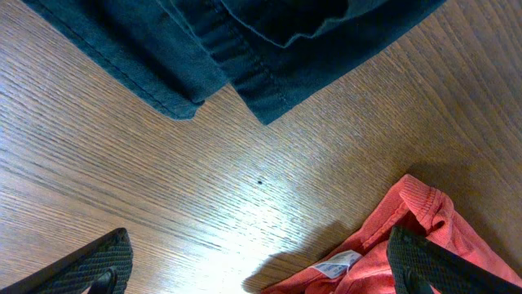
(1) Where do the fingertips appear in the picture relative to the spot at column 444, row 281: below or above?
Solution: In the picture, the fingertips are above the spot at column 444, row 281.
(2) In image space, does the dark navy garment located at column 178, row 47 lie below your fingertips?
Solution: No.
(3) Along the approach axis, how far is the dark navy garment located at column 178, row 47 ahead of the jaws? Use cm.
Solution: Estimated 2.4 cm.
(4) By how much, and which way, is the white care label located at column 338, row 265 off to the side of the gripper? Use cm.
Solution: 5.8 cm to the right, approximately.
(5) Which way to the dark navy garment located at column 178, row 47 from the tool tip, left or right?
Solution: Easy: left.
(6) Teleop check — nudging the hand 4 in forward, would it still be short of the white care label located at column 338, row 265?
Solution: no
